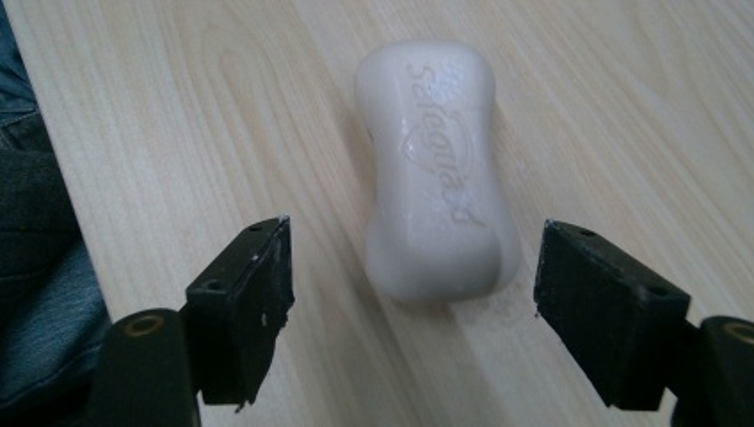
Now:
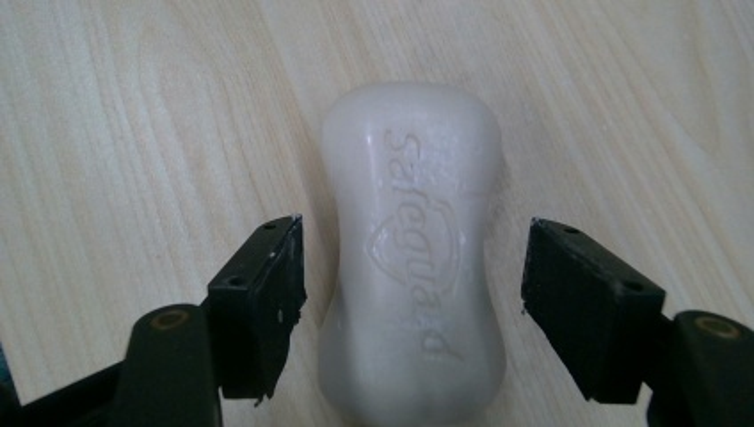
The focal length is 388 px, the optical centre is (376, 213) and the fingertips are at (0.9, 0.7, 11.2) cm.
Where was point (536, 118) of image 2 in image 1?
[519, 75]
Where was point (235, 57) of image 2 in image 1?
[278, 43]
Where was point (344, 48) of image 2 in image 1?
[362, 32]
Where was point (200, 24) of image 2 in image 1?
[249, 20]
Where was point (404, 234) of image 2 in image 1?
[429, 136]
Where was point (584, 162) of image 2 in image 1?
[562, 107]
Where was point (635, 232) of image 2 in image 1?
[613, 159]
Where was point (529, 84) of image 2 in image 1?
[510, 51]
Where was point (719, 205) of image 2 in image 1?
[677, 135]
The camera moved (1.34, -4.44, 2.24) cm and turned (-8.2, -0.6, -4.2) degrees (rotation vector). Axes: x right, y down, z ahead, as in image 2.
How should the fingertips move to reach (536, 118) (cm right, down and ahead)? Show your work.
In image 1: (519, 75)
Lens distortion: small
Without the rotation = (519, 75) rotated by (8.2, 0.6, 4.2) degrees = (545, 20)
Shift in y = 20 - 118 = -98 px
Pixels from centre = 20 - 213 = -193 px
Depth = (focal length * move down - pixels from centre * move ahead) / shift = (388 * (-4.44) - (-193) * 2.24) / (-98) = (-1722.72 - (-432.32)) / (-98) = -1290.4 / (-98) = 13.2 cm
Right of the camera = (x - centre x) * depth / focal length = (536 - 376) * 13.2 / 388 = 5.4 cm
Down from the camera = (y - centre y) * depth / focal length = (118 - 213) * 13.2 / 388 = -3.2 cm
From the fingertips = (right, down, depth) - fingertips = (5.4, -3.2, 13.2) - (0.9, 0.7, 11.2) = (4.5, -3.9, 2.0) cm
Between the fingers? no
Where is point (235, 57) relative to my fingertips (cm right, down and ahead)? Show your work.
In image 1: (278, 43)
Lens distortion: small
Without the rotation = (278, 43) rotated by (8.2, 0.6, 4.2) degrees = (291, -35)
Shift in y = -35 - 57 = -92 px
Pixels from centre = -35 - 213 = -248 px
Depth = (focal length * move down - pixels from centre * move ahead) / shift = (388 * (-4.44) - (-248) * 2.24) / (-92) = (-1722.72 - (-555.52)) / (-92) = -1167.2 / (-92) = 12.7 cm
Right of the camera = (x - centre x) * depth / focal length = (235 - 376) * 12.7 / 388 = -4.6 cm
Down from the camera = (y - centre y) * depth / focal length = (57 - 213) * 12.7 / 388 = -5.1 cm
From the fingertips = (right, down, depth) - fingertips = (-4.6, -5.1, 12.7) - (0.9, 0.7, 11.2) = (-5.5, -5.8, 1.5) cm
Between the fingers? no
